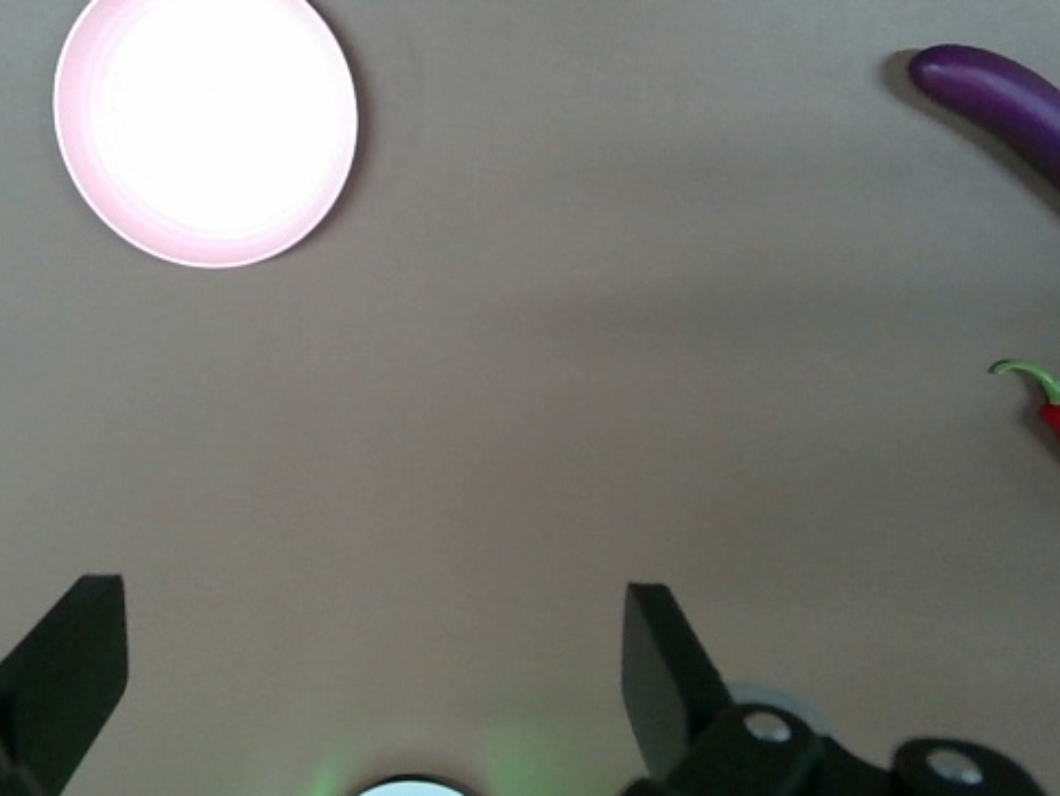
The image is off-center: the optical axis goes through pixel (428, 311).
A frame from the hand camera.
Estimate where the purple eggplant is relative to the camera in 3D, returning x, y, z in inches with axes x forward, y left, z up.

(20.6, -13.4, 5.6)

